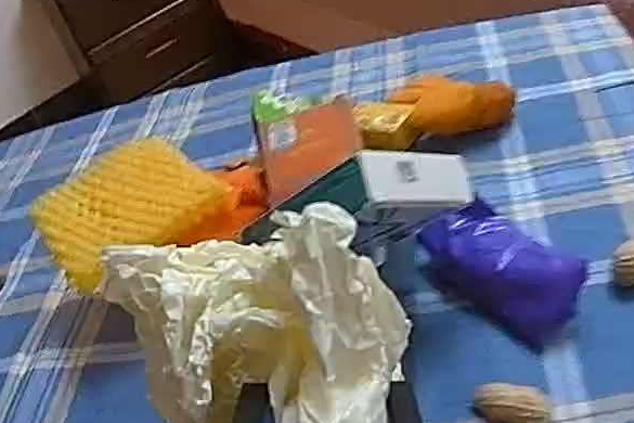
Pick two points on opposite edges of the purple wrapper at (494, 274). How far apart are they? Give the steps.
True span ≈ 3.6 cm
Opposite edges: (473, 310), (521, 232)
Apparent span = √((521 - 473)² + (310 - 232)²) = 92 px
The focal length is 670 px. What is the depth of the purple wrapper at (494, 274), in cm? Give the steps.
Depth = focal length · true span / apparent span = 670 · 3.6 / 92 = 26.2 cm
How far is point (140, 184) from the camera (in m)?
0.311
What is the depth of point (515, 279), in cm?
24.1
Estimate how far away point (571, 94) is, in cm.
35.7
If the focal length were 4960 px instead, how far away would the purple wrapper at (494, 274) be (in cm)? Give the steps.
Depth = focal length · true span / apparent span = 4960 · 3.6 / 92 = 194.1 cm
